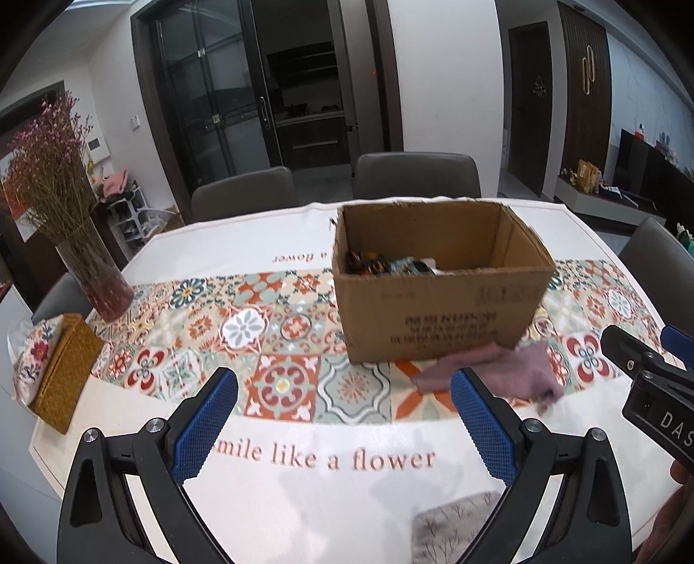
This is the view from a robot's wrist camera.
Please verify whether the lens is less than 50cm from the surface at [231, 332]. yes
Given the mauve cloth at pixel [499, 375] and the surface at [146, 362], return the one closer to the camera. The nearer one is the mauve cloth at pixel [499, 375].
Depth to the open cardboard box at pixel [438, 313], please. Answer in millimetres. 259mm or so.
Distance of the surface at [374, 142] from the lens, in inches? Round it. About 57in from the camera.
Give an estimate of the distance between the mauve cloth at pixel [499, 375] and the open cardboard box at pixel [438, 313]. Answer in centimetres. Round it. It comes to 13cm.
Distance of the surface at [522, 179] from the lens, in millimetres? Close to 2617mm.
